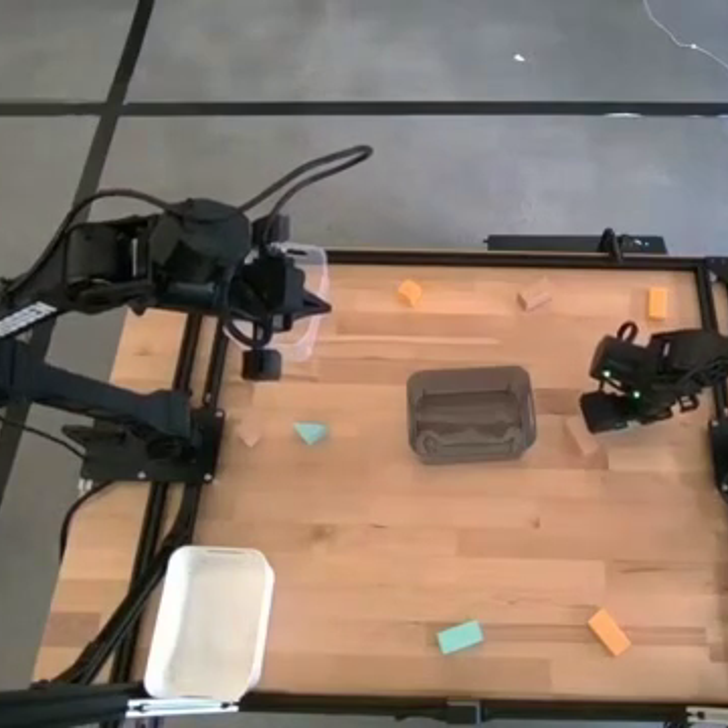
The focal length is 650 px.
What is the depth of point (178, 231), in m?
0.559
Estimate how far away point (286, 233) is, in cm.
69.3
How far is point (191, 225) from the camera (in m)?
0.558
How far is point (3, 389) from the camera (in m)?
0.701
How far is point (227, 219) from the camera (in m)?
0.585
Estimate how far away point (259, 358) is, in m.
0.676
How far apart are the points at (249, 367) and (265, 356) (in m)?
0.026
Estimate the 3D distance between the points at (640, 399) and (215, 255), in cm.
62.8
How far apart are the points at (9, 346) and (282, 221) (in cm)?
34.5
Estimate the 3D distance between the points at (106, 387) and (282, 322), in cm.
31.2
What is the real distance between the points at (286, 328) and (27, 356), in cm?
31.5
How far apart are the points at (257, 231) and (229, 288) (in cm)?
8.6
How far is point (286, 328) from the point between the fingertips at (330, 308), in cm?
7.9
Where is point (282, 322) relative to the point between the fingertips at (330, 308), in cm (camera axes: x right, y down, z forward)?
-3.9, 2.1, -6.8
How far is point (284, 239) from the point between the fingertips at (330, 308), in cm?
10.7
